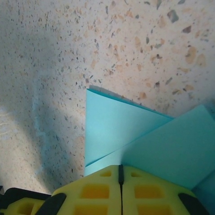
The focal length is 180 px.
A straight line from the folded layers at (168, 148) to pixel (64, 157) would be 98 mm long.
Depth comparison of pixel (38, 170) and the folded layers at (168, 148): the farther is pixel (38, 170).
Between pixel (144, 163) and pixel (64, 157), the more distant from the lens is pixel (64, 157).
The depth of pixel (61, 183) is 159 mm.
